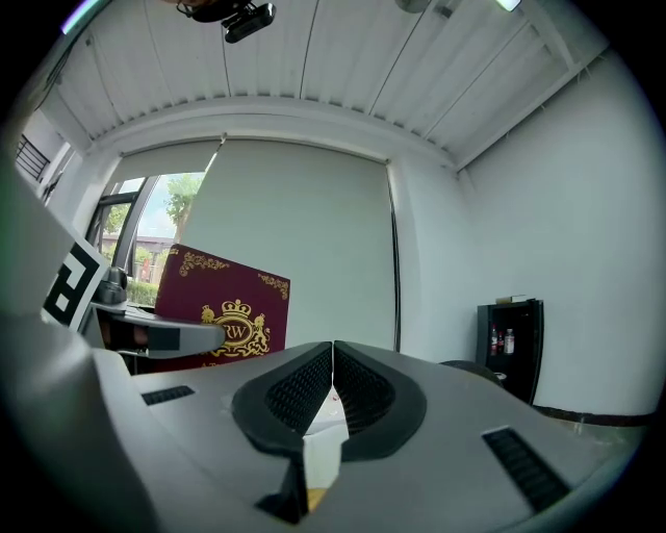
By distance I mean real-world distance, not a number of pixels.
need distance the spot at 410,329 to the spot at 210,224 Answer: 165.9 cm.
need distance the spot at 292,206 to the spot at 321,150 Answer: 72.9 cm.
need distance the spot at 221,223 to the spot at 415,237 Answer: 145.2 cm.
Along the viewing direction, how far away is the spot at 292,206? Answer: 114.8 cm.
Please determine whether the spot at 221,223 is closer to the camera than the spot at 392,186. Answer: Yes.
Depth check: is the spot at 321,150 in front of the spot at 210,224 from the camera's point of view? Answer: No.
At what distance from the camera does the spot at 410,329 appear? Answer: 103.2 cm.
